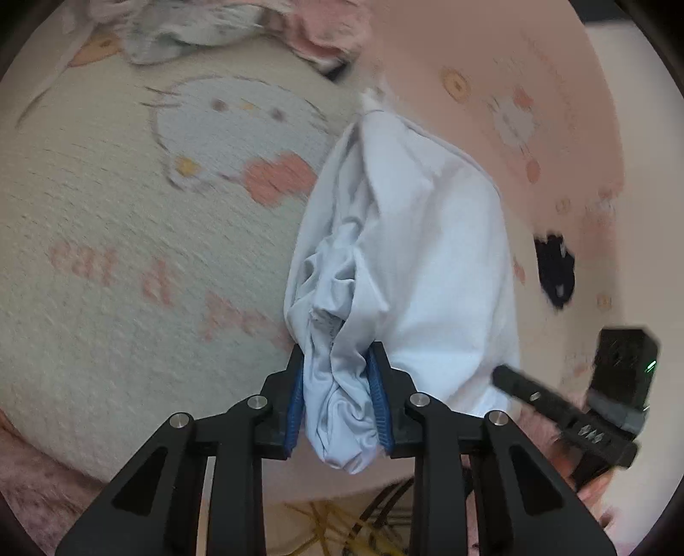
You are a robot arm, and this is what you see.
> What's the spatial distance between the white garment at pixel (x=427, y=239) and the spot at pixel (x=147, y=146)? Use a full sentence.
The 3D distance between the white garment at pixel (x=427, y=239) and the spot at pixel (x=147, y=146) comes to 16.1 centimeters.
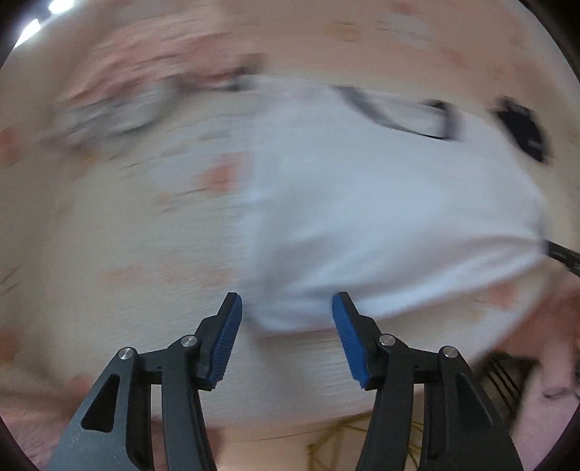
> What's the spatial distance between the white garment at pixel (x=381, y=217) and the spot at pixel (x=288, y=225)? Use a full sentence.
The 3D distance between the white garment at pixel (x=381, y=217) and the spot at pixel (x=288, y=225) comes to 6.6 centimeters.
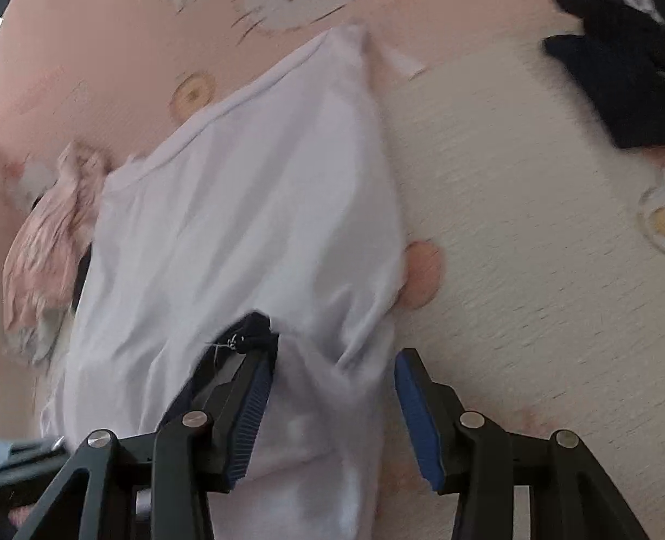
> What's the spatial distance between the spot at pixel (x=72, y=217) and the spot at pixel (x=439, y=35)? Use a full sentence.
The 3D distance between the spot at pixel (x=72, y=217) and the spot at pixel (x=439, y=35) comes to 49.5 centimeters.
